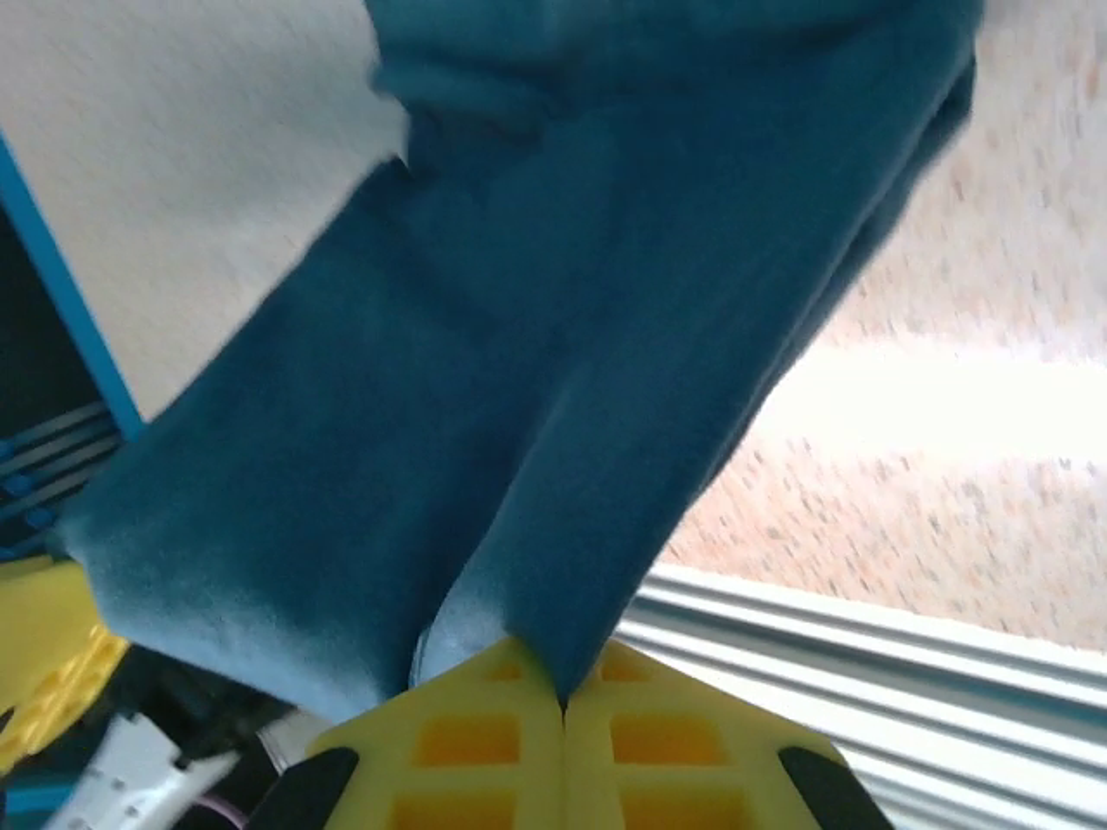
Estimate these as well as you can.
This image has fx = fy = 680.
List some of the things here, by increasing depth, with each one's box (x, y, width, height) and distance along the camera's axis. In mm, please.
- silver metal rail: [617, 565, 490, 265]; 291 mm
- blue plastic crate: [0, 137, 142, 427]; 642 mm

